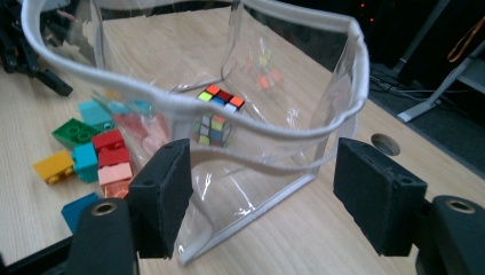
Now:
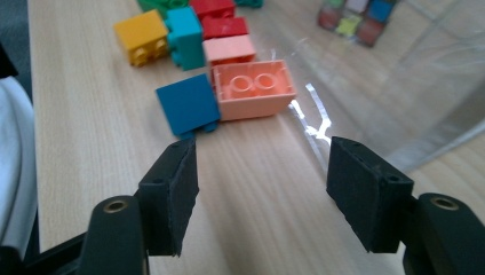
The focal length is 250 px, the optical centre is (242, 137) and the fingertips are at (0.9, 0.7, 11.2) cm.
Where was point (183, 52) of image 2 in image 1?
[85, 174]
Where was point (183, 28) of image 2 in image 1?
[84, 160]
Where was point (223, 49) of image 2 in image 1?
[111, 175]
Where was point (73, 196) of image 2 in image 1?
out of view
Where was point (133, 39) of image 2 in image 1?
[47, 172]
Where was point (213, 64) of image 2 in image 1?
[104, 185]
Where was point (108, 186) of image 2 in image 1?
out of view
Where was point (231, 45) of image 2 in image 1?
[117, 171]
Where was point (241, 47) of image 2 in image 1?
[124, 172]
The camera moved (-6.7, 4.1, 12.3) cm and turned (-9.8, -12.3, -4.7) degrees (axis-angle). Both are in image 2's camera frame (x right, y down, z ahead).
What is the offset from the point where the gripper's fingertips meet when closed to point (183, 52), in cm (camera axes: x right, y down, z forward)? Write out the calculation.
Same point in image 1: (85, 174)
Lens distortion: small
Corrected for the turn = (85, 174) rotated by (9.8, 12.3, 4.7) degrees = (152, 120)
Parallax in y = 120 - 52 = 68 px
Pixels from centre = 120 - 137 = -17 px
Depth = (focal length * move down - pixels from centre * move ahead) / parallax = (250 * 4.1 - (-17) * 12.3) / 68 = (1025 - (-209.1)) / 68 = 1234.1 / 68 = 18.1 cm
Right of the camera = (x - centre x) * depth / focal length = (183 - 242) * 18.1 / 250 = -4.3 cm
Down from the camera = (y - centre y) * depth / focal length = (52 - 137) * 18.1 / 250 = -6.2 cm
Offset = (right, down, depth) - fingertips = (-4.3, -6.2, 18.1) - (0.9, 0.7, 11.2) = (-5.2, -6.9, 6.9) cm
If I closed now, would that point be between the fingertips? no
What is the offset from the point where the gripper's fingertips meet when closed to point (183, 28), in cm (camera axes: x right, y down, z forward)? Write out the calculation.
Same point in image 1: (84, 160)
Lens distortion: small
Corrected for the turn = (84, 160) rotated by (9.8, 12.3, 4.7) degrees = (151, 107)
Parallax in y = 107 - 28 = 79 px
Pixels from centre = 107 - 137 = -30 px
Depth = (focal length * move down - pixels from centre * move ahead) / parallax = (250 * 4.1 - (-30) * 12.3) / 79 = (1025 - (-369)) / 79 = 1394 / 79 = 17.6 cm
Right of the camera = (x - centre x) * depth / focal length = (183 - 242) * 17.6 / 250 = -4.2 cm
Down from the camera = (y - centre y) * depth / focal length = (28 - 137) * 17.6 / 250 = -7.7 cm
Offset = (right, down, depth) - fingertips = (-4.2, -7.7, 17.6) - (0.9, 0.7, 11.2) = (-5.1, -8.4, 6.4) cm
If I closed now, would that point be between the fingertips? no
